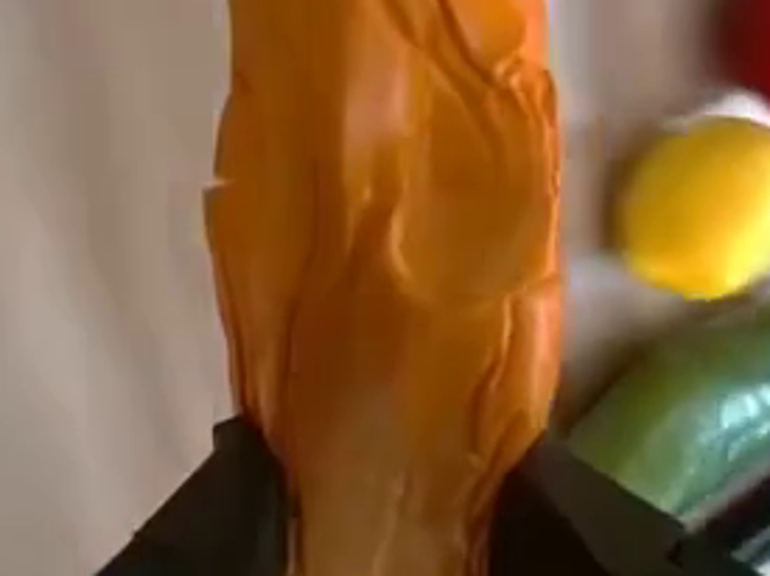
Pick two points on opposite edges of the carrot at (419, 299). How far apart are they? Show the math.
True span ~ 3.6 cm
Edges: (218, 304), (562, 297)
Apparent span = sqrt((562 - 218)**2 + (304 - 297)**2) = 344 px
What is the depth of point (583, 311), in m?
0.31
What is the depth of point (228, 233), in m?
0.10
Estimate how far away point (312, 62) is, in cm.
8.6
